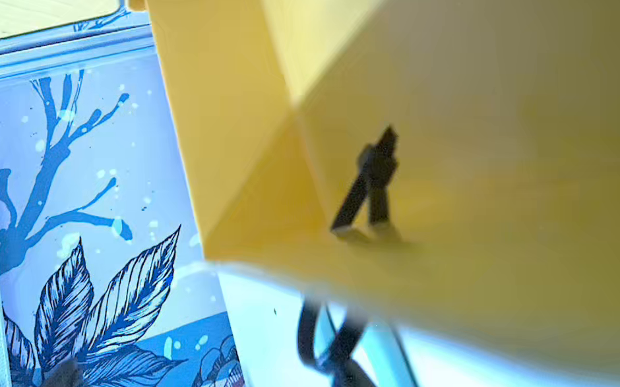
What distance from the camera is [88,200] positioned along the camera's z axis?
68.2 cm

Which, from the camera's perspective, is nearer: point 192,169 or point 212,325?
point 192,169

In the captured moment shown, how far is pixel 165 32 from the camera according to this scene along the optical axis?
19.0 cm

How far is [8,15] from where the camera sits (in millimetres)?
156

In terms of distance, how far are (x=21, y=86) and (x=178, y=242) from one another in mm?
372

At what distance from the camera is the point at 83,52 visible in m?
0.680

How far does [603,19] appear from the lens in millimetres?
94

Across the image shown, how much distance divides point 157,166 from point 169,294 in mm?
195

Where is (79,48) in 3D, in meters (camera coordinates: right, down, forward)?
(-0.391, -0.230, 0.675)

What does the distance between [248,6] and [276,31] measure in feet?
0.058

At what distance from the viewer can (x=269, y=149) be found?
20.2 cm

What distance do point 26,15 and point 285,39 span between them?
11.8 centimetres

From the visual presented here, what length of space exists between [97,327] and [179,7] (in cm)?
61.4

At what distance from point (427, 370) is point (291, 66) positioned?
12.6 cm

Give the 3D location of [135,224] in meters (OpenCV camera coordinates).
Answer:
(-0.287, 0.049, 0.703)

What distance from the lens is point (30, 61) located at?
0.645 meters

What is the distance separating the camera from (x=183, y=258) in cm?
72.0

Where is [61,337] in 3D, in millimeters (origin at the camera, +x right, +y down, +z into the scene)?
(-383, 211, 652)

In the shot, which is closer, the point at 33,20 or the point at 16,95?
the point at 33,20

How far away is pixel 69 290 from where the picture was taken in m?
0.661
